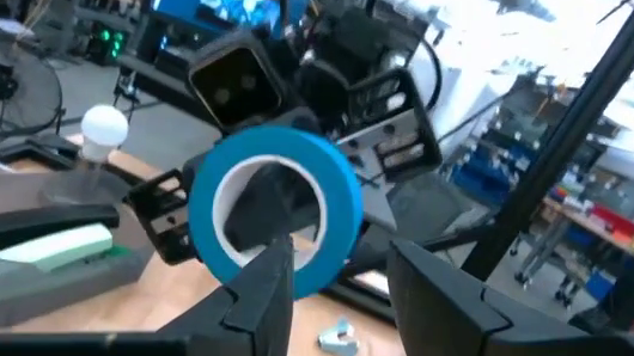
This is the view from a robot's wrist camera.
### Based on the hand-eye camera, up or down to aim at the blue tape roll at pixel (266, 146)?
up

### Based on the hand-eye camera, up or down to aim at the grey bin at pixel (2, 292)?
down

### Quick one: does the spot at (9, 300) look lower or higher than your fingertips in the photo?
lower

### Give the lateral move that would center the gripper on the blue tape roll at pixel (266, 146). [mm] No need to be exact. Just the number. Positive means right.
-23

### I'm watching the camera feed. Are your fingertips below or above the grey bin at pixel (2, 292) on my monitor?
above

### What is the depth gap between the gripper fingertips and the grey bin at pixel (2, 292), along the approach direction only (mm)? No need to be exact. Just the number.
179

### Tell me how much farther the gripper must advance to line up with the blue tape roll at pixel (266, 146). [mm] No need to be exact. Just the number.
32

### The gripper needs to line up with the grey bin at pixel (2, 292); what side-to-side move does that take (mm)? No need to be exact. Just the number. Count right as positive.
-267

